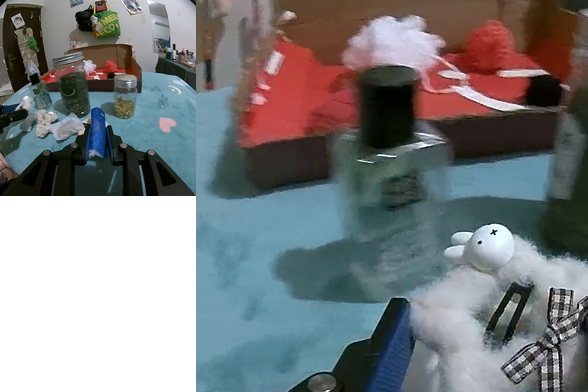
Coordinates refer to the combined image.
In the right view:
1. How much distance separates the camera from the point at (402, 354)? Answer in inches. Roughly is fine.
Roughly 4 inches
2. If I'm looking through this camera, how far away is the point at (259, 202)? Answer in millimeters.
Roughly 258 millimeters
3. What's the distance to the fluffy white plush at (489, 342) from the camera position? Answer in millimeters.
Roughly 102 millimeters
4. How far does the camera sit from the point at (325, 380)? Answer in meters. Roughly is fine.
Roughly 0.08 meters
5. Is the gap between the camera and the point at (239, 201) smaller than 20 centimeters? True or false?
False
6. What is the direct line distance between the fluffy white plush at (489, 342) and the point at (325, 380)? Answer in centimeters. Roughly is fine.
Roughly 5 centimeters
